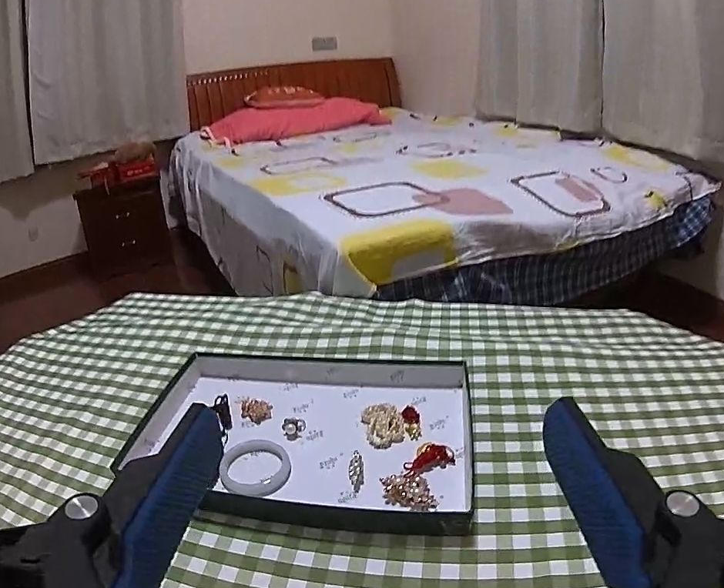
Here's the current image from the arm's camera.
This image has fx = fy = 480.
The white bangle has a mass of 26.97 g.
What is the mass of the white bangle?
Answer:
The white bangle has a mass of 26.97 g.
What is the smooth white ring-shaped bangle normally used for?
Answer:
Wearing on the wrist
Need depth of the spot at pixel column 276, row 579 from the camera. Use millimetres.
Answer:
Approximately 320 millimeters.
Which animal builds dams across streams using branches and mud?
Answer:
The beaver
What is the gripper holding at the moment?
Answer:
Nothing
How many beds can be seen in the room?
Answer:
There is one bed.
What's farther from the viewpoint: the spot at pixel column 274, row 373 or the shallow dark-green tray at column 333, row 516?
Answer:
The spot at pixel column 274, row 373.
